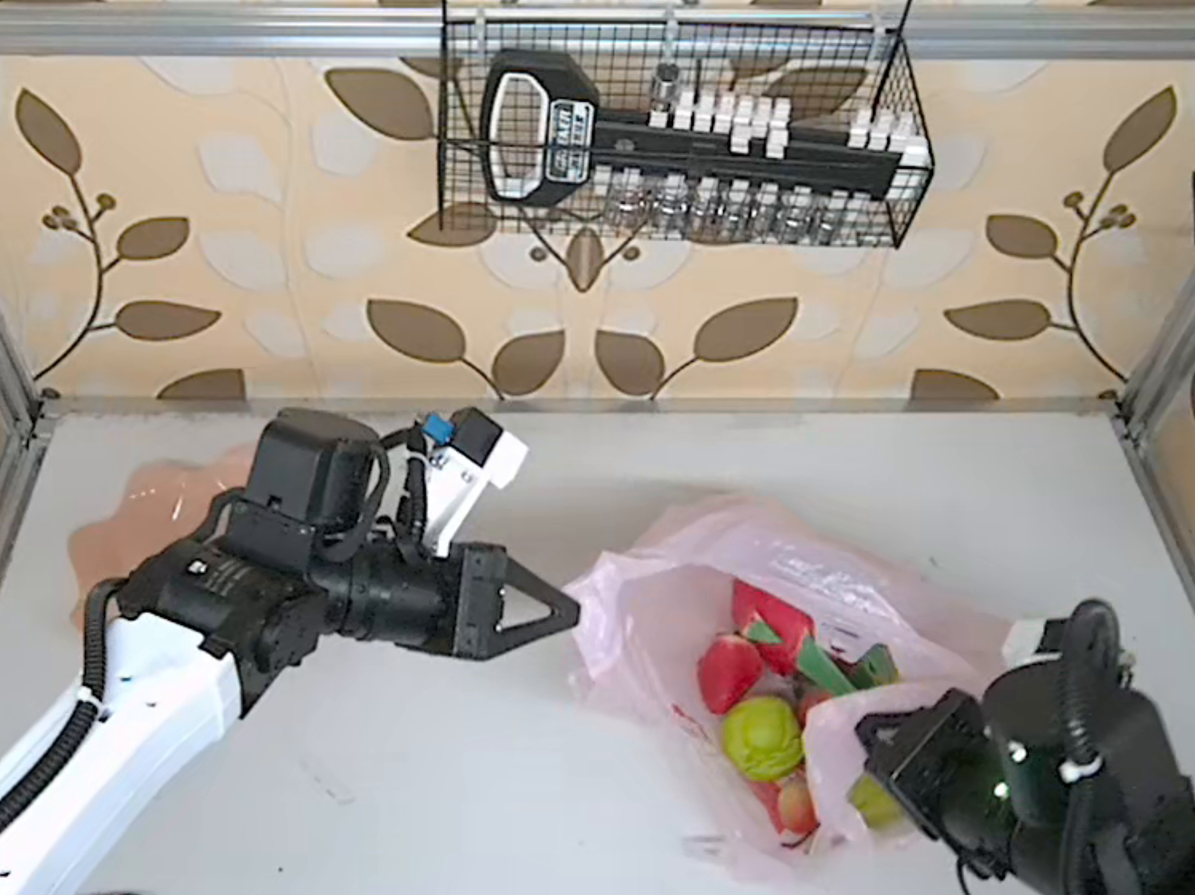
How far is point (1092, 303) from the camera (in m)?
1.157
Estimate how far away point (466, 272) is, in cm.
113.3
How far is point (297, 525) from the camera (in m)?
0.605
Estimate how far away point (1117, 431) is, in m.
1.220
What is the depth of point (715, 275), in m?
1.133
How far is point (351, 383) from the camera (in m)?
1.244
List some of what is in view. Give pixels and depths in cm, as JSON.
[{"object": "black socket tool set", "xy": [816, 181], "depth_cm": 86.6}]
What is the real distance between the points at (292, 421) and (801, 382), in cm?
76.4
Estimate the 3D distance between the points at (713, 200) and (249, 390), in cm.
57.1
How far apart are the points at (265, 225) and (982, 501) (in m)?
0.748
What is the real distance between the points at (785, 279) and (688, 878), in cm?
57.6
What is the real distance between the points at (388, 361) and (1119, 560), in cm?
73.5
